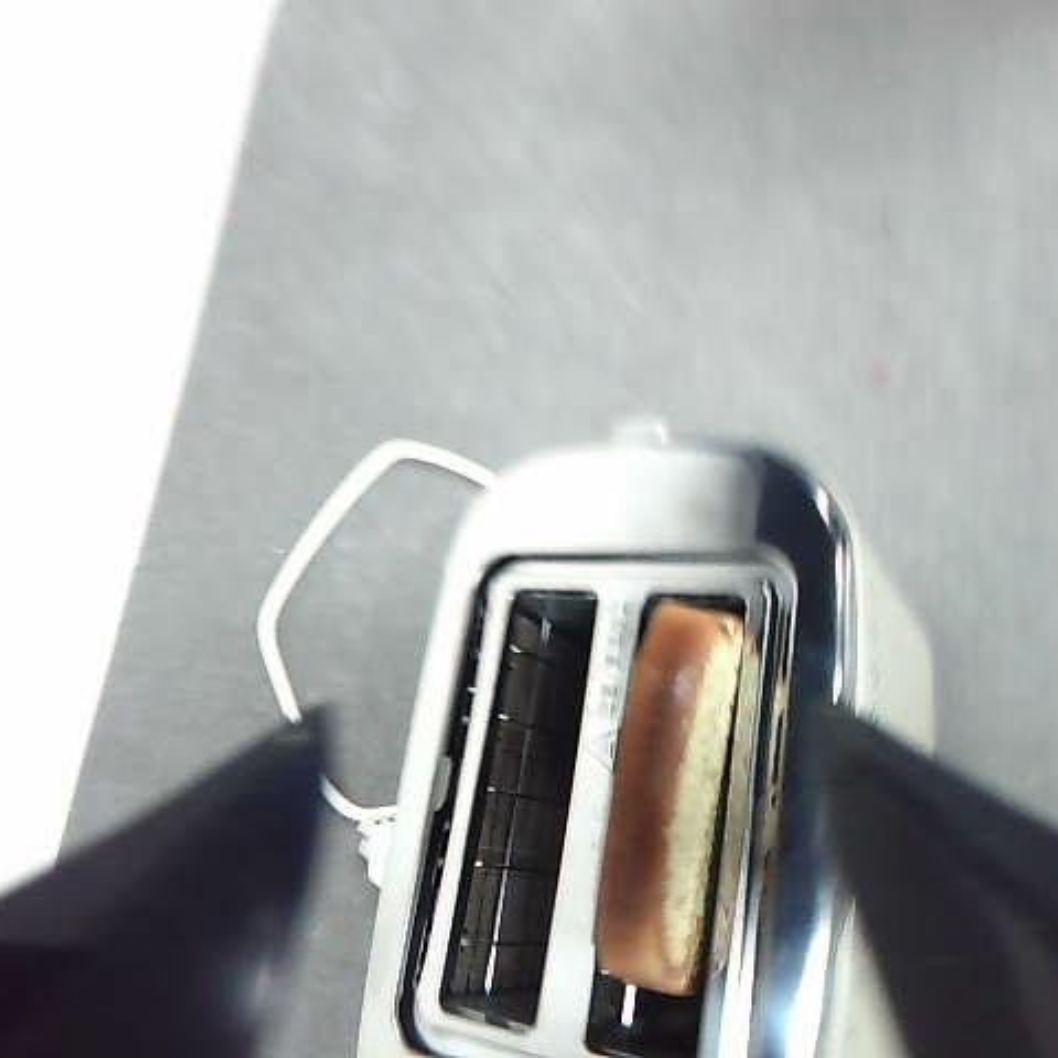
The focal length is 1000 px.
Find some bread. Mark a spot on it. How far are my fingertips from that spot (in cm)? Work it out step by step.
Where the fingertips would meet: at (571, 732), depth ~ 13.3 cm
Bread: at (671, 761), depth ~ 27.4 cm
Forward = object depth - fingertip depth = 27.4 - 13.3 = 14.1 cm
Right of the fingertips ~ 2.7 cm
Down from the fingertips ~ 3.7 cm
Total distance = sqrt(forward**2 + right**2 + down**2) = sqrt(14.1**2 + 2.7**2 + 3.7**2) = 14.8 cm
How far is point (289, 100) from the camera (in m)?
0.812
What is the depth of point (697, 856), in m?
0.282
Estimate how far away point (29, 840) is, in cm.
64.8
